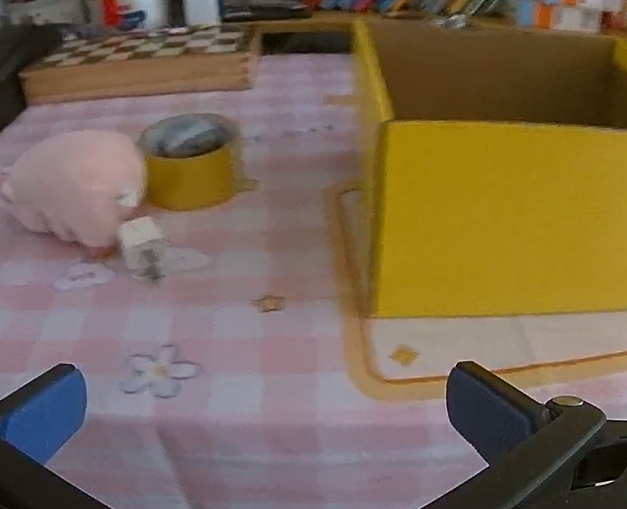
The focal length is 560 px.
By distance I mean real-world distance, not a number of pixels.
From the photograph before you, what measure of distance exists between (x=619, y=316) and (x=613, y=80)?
0.233 m

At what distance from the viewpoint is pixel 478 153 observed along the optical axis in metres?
0.246

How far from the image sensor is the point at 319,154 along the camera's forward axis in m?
0.476

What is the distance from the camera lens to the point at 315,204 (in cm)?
40.8

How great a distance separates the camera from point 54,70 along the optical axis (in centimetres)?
58.5

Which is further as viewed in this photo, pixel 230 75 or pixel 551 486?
pixel 230 75

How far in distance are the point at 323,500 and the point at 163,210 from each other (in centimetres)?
23.7

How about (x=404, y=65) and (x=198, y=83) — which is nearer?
(x=404, y=65)

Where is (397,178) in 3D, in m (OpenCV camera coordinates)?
(0.039, -0.035, 0.255)

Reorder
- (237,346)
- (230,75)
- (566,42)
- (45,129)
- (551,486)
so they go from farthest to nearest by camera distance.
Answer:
(230,75), (45,129), (566,42), (237,346), (551,486)

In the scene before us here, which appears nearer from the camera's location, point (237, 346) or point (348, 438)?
point (348, 438)

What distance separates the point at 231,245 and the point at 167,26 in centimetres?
56.4

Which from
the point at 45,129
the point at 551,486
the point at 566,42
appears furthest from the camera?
the point at 45,129

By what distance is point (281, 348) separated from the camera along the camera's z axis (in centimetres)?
29.2

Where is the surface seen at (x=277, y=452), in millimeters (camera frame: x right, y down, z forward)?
(-17, 97, 261)

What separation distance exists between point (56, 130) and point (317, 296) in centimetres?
37.9

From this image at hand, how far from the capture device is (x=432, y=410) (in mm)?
258

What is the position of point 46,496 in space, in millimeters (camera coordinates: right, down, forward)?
(-32, 31, 59)

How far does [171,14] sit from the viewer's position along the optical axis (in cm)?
78.8

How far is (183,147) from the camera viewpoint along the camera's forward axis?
38.4cm

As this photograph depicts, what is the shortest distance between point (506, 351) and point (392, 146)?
12.8cm

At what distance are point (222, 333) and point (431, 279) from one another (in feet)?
0.381

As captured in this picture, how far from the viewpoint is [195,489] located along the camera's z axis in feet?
0.928
